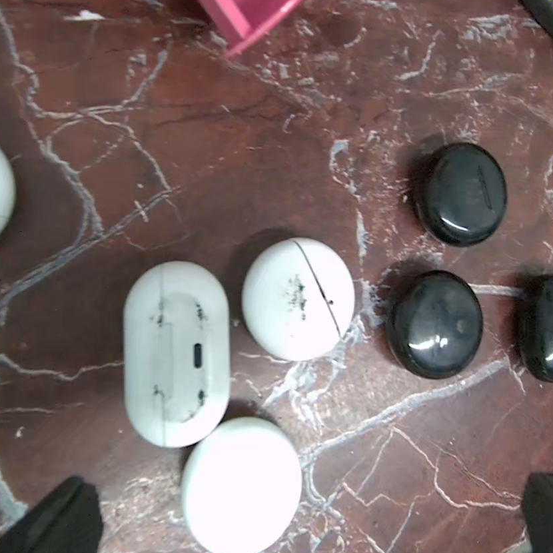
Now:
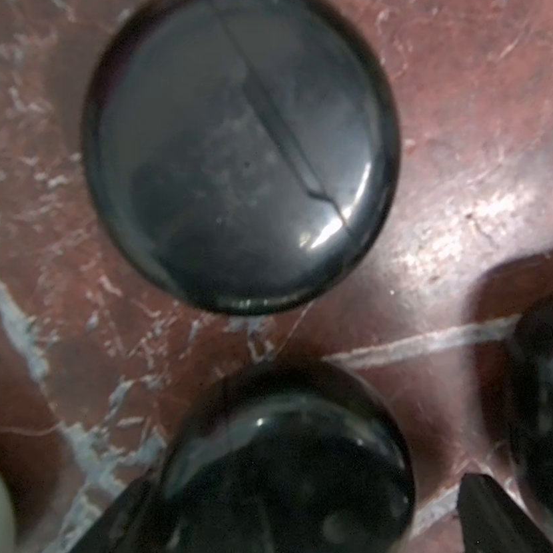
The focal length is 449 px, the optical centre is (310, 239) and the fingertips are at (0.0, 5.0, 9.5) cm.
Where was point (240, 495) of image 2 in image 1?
[434, 302]
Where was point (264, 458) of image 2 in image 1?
[443, 291]
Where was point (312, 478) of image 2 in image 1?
[457, 305]
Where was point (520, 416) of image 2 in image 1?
[526, 325]
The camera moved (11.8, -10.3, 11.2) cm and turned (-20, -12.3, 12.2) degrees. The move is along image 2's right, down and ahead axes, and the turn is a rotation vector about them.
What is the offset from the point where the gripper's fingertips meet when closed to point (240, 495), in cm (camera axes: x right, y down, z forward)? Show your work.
In image 1: (434, 302)
Lens distortion: small
Without the rotation = (434, 302) rotated by (20, 12.3, -12.2) degrees = (545, 100)
Disparity in y = 100 - 495 = -395 px
Pixels from centre = 100 - 239 = -139 px
Depth = (focal length · move down - pixels from centre · move ahead) / disparity = (449 · (-10.3) - (-139) · 11.2) / (-395) = (-4624.7 - (-1556.8)) / (-395) = -3067.9 / (-395) = 7.8 cm
Right of the camera ≈ -1.2 cm
Down from the camera ≈ 4.1 cm
From the fingertips = (right, down, depth) - fingertips = (-1.2, 4.1, 7.8) - (0.0, 5.0, 9.5) = (-1.2, -0.9, -1.7) cm
Would closing now pinch that exact spot? maybe
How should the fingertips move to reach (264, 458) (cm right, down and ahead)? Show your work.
In image 1: (443, 291)
Lens distortion: small
Without the rotation = (443, 291) rotated by (20, 12.3, -12.2) degrees = (555, 85)
Disparity in y = 85 - 458 = -373 px
Pixels from centre = 85 - 239 = -154 px
Depth = (focal length · move down - pixels from centre · move ahead) / disparity = (449 · (-10.3) - (-154) · 11.2) / (-373) = (-4624.7 - (-1724.8)) / (-373) = -2899.9 / (-373) = 7.8 cm
Right of the camera ≈ -0.8 cm
Down from the camera ≈ 3.5 cm
From the fingertips = (right, down, depth) - fingertips = (-0.8, 3.5, 7.8) - (0.0, 5.0, 9.5) = (-0.8, -1.5, -1.7) cm
Would closing now pinch that exact spot? no
